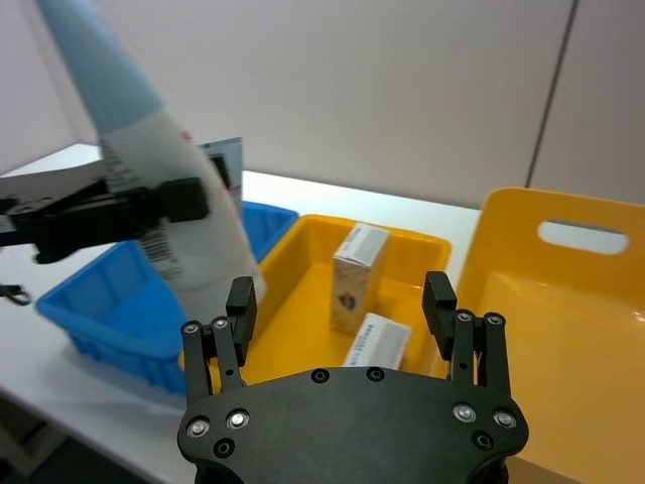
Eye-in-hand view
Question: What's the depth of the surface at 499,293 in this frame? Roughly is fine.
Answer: It's 44 cm away.

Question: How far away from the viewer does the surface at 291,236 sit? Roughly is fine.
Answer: Close to 44 cm.

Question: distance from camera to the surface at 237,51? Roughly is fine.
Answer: That's 59 cm.

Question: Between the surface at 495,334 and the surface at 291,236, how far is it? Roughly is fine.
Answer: Somewhere around 31 cm.

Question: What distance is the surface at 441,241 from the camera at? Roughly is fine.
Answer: Its depth is about 42 cm.

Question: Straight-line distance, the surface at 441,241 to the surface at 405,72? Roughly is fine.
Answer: About 23 cm, straight-line.

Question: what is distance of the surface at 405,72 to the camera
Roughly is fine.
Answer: Approximately 50 cm.

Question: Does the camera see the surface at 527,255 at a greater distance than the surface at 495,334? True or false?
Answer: True

